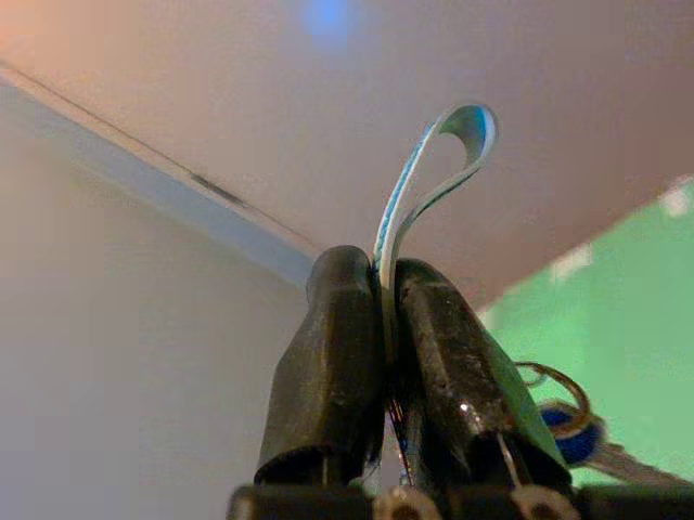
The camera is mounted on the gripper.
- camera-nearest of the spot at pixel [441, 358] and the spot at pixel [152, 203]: the spot at pixel [441, 358]
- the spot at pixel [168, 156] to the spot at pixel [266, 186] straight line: 20.6 cm
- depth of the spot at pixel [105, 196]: 87.1 cm
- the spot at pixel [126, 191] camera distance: 90.4 cm
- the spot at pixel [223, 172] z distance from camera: 88.3 cm
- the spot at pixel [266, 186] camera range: 88.5 cm
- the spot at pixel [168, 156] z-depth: 88.2 cm
